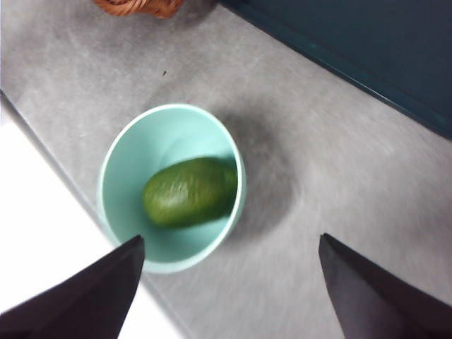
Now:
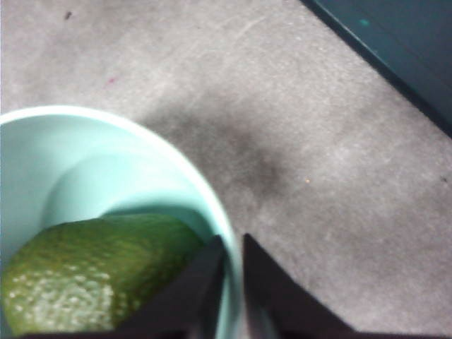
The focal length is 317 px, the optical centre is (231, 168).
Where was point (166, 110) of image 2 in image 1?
[217, 111]
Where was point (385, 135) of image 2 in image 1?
[336, 102]
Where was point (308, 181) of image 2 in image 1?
[296, 134]
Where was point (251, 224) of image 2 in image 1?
[268, 163]
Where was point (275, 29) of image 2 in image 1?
[270, 59]
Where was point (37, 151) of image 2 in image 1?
[155, 134]
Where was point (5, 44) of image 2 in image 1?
[132, 92]
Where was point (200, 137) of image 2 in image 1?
[236, 121]
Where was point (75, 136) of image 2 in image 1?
[173, 123]
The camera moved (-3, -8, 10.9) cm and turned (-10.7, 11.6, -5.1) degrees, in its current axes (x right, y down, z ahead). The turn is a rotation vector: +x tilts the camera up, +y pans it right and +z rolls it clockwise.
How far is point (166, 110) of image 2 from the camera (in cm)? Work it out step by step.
Same point in image 1: (217, 111)
Lens distortion: small
Corrected for the turn = (217, 111) rotated by (10.7, -11.6, 5.1) degrees = (157, 40)
Shift in y = 40 − 110 = -70 px
Pixels from centre = 40 − 168 = -128 px
Depth = (focal length × move down − pixels from centre × move ahead) / shift = (317 × (-8) − (-128) × 10.9) / (-70) = (-2536 − (-1395.2)) / (-70) = -1140.8 / (-70) = 16.3 cm
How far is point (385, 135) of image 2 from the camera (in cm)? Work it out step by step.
Same point in image 1: (336, 102)
Lens distortion: small
Corrected for the turn = (336, 102) rotated by (10.7, -11.6, 5.1) degrees = (280, 49)
Shift in x = 280 − 385 = -105 px
Pixels from centre = 280 − 231 = 49 px
Depth = (focal length × move right − pixels from centre × move ahead) / shift = (317 × (-3) − 49 × 10.9) / (-105) = (-951 − 534.1) / (-105) = -1485.1 / (-105) = 14.1 cm
